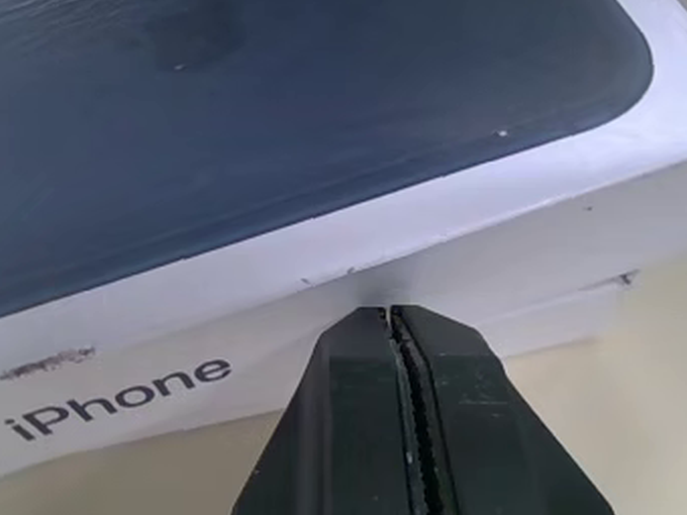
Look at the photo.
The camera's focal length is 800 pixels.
**Question:** Is point (21, 9) more remote from the camera than point (306, 213)?
**Answer:** Yes.

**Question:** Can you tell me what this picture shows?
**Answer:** A close-up of dark gripper fingers in front of a scuffed white iPhone box with a dark rounded shape on its top, on a pale beige surface.

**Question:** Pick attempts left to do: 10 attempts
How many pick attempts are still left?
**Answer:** There are 10 pick attempts left.

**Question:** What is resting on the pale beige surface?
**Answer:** a white iPhone box

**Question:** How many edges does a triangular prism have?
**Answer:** A triangular prism has nine edges.

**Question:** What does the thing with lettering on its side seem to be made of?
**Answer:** It seems to be made of cardboard.

**Question:** Which of these two is further from the camera: the white box at pixel (554, 318), point (370, 463)? Answer in a sentence.
**Answer:** Between the white box at pixel (554, 318) and point (370, 463), the one lying at greater depth is the white box at pixel (554, 318).

